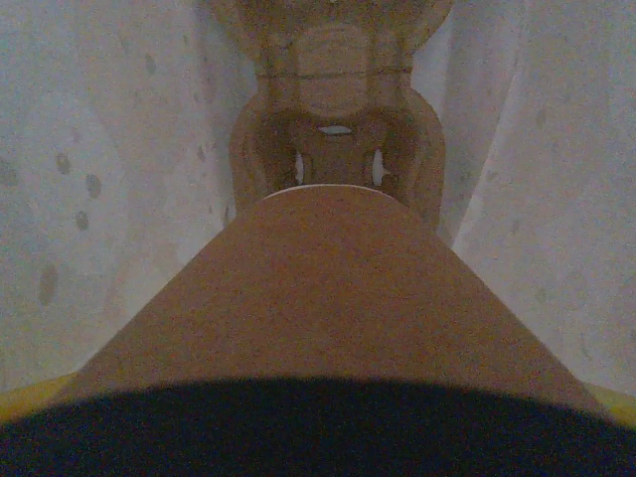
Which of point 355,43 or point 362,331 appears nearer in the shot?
point 362,331

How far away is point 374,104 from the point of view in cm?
18.6

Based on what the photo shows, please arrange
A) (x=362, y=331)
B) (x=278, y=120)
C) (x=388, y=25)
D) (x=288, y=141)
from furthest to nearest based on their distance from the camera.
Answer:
(x=288, y=141), (x=278, y=120), (x=388, y=25), (x=362, y=331)

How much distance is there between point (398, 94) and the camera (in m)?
0.18

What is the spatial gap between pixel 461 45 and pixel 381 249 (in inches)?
6.80

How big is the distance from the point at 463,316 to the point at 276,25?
160 millimetres

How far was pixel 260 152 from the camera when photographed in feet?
0.67

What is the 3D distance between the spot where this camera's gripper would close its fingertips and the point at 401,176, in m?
0.14

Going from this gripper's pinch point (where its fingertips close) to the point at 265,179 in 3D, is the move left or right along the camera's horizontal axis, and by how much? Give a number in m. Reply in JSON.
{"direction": "left", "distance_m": 0.028}

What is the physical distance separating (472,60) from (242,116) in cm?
12.6

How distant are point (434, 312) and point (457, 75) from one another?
18.8cm

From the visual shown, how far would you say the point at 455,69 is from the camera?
0.690 feet

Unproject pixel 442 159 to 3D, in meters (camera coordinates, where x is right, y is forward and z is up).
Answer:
(0.064, 0.199, 0.040)

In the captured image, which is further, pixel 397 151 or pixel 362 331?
pixel 397 151

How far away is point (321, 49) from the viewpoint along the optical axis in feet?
0.57

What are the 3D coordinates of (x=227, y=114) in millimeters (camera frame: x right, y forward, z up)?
(-50, 217, 69)

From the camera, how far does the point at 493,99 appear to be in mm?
216

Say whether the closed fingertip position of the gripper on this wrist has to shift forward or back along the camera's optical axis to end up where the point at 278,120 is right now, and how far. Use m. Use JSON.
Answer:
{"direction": "forward", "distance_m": 0.109}

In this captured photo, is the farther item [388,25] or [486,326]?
[388,25]

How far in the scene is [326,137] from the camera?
232 mm

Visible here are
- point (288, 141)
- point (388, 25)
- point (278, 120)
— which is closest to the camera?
point (388, 25)

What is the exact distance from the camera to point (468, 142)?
22.9cm

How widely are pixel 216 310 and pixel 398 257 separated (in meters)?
0.04

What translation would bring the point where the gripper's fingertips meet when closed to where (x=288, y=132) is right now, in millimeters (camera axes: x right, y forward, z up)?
(-17, 127, 94)

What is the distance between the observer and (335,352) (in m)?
0.05

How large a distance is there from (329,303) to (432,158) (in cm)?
15.6

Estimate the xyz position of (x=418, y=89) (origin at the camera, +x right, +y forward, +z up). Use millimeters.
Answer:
(57, 217, 83)
